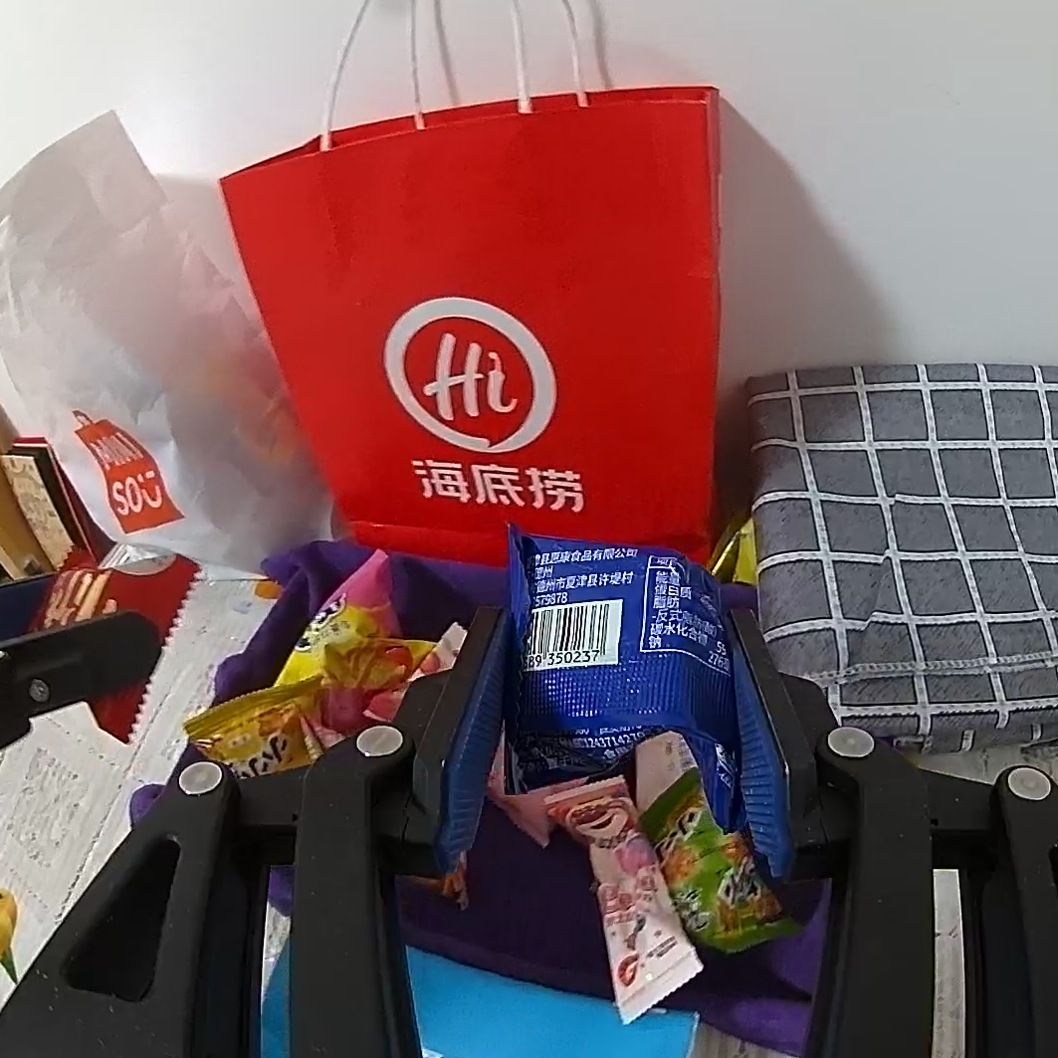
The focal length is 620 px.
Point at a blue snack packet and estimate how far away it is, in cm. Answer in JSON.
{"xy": [622, 655], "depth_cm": 10.0}
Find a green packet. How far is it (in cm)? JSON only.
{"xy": [728, 907], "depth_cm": 17.9}
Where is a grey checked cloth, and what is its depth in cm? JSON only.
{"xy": [992, 552], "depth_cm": 29.2}
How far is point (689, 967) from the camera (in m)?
0.141
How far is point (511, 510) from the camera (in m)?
0.331
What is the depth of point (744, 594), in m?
0.323
